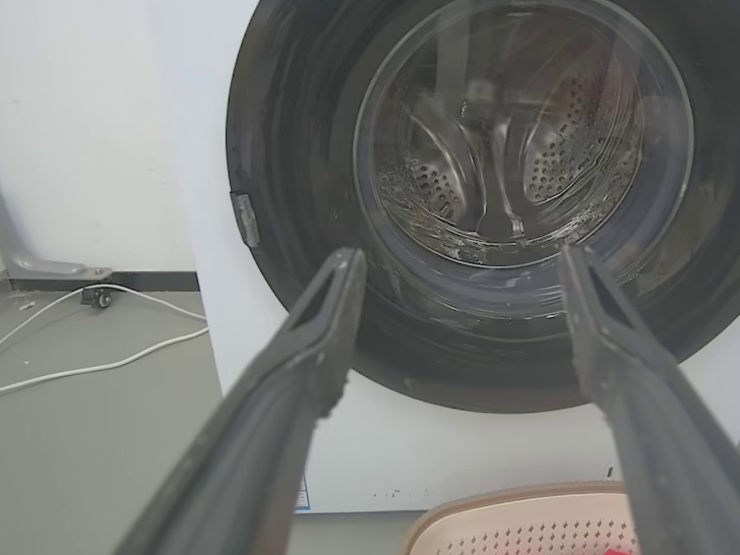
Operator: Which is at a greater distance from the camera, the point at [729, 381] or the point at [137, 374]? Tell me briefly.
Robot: It's the point at [137, 374].
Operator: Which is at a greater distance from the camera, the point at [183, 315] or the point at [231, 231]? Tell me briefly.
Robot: It's the point at [183, 315].
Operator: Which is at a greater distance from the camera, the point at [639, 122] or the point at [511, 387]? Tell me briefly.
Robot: It's the point at [511, 387].
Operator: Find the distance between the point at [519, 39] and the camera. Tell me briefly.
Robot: It's about 0.398 m away.
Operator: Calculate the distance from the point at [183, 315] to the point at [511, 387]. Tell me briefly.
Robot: approx 0.880 m
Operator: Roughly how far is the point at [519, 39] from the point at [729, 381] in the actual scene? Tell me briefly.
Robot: 0.454 m or so.
